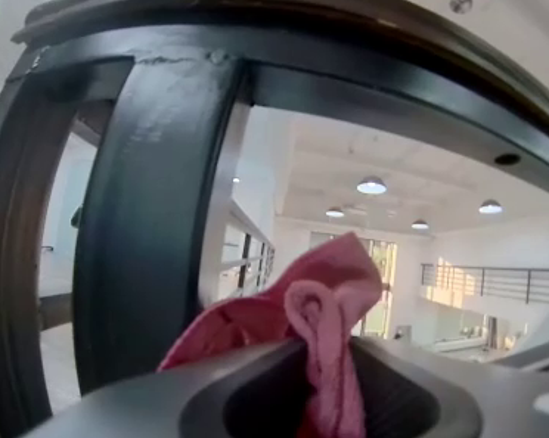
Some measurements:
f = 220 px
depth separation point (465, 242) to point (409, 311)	1.60 m
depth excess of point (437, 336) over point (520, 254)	3.31 m
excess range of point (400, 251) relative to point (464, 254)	2.07 m
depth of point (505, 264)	3.57 m
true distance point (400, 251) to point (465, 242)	2.38 m
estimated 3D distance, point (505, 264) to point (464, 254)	1.53 m
